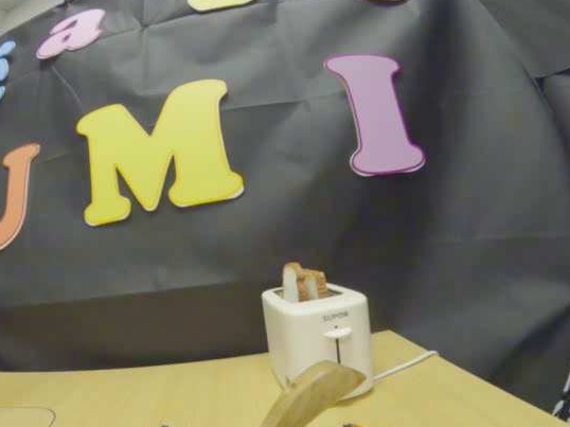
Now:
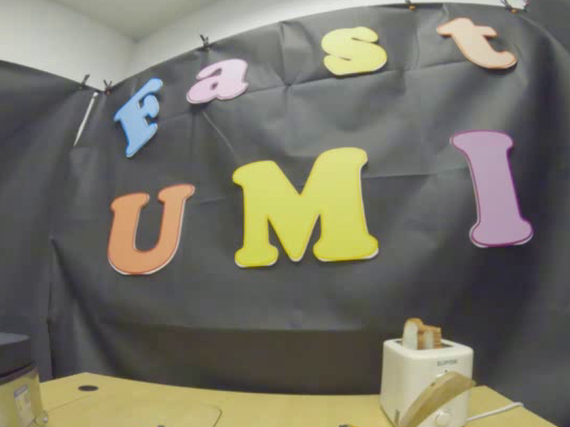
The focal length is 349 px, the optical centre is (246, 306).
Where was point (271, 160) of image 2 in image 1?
[119, 103]
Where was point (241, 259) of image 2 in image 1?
[90, 216]
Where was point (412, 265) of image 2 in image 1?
[285, 201]
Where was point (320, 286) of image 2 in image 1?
[182, 236]
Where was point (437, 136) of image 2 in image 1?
[309, 62]
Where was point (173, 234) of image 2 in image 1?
[19, 201]
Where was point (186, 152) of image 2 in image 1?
[33, 110]
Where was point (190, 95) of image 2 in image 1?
[40, 51]
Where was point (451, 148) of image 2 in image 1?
[326, 73]
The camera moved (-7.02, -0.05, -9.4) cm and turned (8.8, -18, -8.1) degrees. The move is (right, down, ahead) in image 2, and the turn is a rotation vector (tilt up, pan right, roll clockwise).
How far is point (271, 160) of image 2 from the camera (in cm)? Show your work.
Same point in image 1: (119, 103)
Lens distortion: too large to triangulate
Depth ≈ 85.2 cm
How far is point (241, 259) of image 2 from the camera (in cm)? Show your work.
Same point in image 1: (90, 216)
Lens distortion: too large to triangulate
Depth ≈ 88.0 cm
